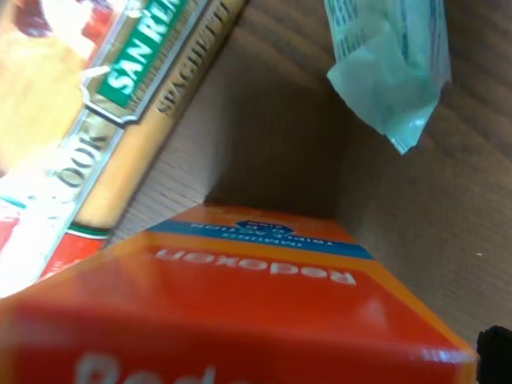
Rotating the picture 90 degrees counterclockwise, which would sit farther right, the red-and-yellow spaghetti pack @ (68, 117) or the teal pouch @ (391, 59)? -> The red-and-yellow spaghetti pack.
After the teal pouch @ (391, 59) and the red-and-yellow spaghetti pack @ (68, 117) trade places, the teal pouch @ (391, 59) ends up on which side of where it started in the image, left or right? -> Left.
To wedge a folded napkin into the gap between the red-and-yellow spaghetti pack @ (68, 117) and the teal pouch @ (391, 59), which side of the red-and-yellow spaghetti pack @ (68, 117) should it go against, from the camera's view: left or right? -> Right.
